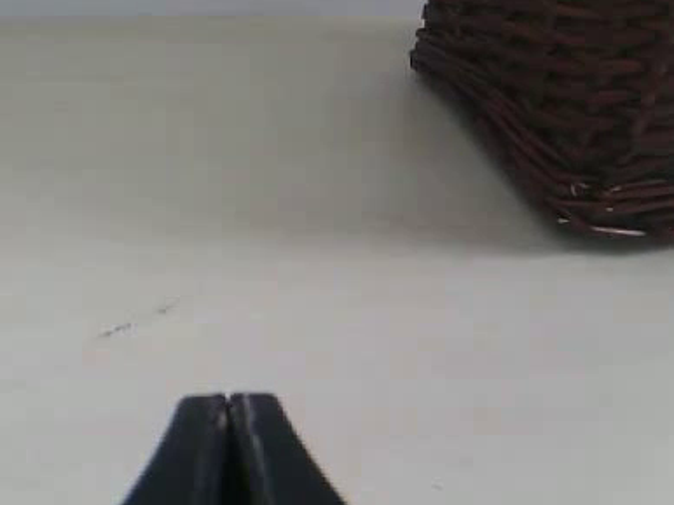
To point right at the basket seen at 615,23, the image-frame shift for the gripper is up.
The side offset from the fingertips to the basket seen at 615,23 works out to 0.176 metres to the right.
